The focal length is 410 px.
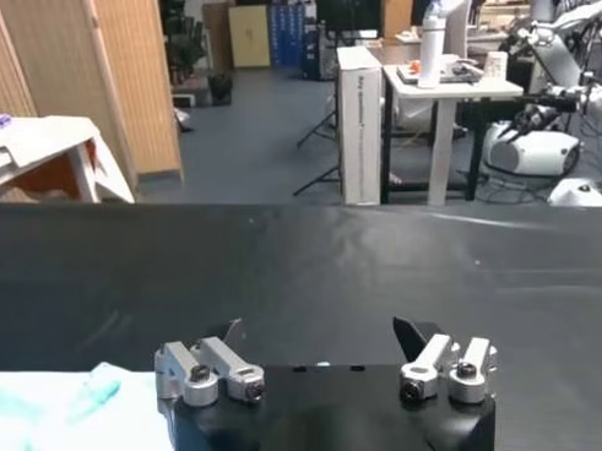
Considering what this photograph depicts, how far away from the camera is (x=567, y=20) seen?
212.7 cm

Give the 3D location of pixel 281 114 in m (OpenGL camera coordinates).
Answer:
(-0.210, 1.187, -4.342)

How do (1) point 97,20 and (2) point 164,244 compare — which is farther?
(1) point 97,20

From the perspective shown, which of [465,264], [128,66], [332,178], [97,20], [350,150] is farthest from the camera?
[332,178]

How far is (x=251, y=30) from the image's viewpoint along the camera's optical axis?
718.5 centimetres

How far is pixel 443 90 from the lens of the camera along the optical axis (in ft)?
4.02

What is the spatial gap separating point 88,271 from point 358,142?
932 mm

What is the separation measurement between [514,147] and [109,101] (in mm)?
2353

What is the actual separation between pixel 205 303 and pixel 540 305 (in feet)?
1.07

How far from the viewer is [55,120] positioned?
3.810 feet

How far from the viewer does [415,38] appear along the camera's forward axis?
3.44m

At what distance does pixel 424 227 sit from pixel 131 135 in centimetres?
237.8

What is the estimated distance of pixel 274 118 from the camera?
420.4cm

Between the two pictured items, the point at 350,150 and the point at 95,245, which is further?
the point at 350,150

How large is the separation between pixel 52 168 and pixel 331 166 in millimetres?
2003

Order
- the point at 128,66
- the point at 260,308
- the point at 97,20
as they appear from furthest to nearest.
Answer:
the point at 128,66 → the point at 97,20 → the point at 260,308

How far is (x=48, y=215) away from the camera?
23.69 inches

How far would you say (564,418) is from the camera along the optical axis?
0.917ft

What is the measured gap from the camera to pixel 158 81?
97.18 inches

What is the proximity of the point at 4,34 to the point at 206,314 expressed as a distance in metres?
2.38

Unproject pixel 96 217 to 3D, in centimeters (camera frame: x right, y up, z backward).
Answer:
(-30.0, 1.2, -58.9)

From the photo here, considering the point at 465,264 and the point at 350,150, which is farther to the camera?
the point at 350,150

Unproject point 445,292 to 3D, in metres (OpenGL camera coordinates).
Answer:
(0.146, -0.067, -0.404)
